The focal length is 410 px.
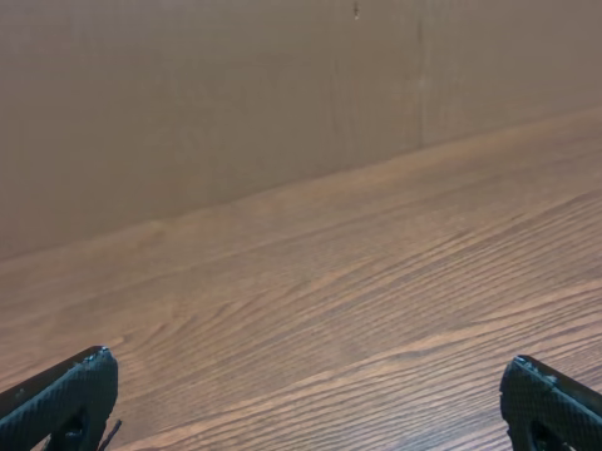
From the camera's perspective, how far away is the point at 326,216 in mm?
527

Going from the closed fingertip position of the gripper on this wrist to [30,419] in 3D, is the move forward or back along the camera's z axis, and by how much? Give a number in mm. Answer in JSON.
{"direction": "back", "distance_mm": 27}

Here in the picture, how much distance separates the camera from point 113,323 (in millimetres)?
408

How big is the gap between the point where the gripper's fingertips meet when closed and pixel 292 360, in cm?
24.3

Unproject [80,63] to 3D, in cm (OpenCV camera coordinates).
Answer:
(-26.3, -19.4, 49.1)

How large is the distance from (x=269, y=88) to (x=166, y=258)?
267 mm

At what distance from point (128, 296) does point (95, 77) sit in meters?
0.272

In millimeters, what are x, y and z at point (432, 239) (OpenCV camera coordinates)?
(142, 16, 437)

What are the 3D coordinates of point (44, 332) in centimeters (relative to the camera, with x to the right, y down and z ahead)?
(-26.0, 10.9, 41.6)

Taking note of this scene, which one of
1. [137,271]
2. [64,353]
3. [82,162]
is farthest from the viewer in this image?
[82,162]

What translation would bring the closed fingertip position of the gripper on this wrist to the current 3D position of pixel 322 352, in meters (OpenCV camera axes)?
(0.016, 0.069, 0.233)

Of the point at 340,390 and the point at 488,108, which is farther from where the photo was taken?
the point at 488,108

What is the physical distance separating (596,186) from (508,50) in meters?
0.278

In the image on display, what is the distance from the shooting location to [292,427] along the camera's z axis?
10.78 inches

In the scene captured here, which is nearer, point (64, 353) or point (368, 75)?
point (64, 353)

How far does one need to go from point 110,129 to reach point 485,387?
513 mm

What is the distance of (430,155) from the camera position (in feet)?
2.091

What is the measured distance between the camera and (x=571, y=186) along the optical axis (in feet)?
1.595

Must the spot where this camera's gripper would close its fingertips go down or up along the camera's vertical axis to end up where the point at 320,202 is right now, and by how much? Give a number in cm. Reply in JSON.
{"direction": "up", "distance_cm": 6.6}

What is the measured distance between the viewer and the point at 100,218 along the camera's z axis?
58.7 cm

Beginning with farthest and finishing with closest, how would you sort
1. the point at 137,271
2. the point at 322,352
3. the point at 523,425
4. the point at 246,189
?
the point at 246,189
the point at 137,271
the point at 322,352
the point at 523,425

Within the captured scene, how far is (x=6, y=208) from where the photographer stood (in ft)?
1.798

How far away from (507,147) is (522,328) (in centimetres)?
39.8

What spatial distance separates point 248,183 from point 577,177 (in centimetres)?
44.5

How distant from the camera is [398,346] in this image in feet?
1.047

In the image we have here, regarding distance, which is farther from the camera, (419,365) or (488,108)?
(488,108)

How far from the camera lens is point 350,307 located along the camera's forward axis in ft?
1.208
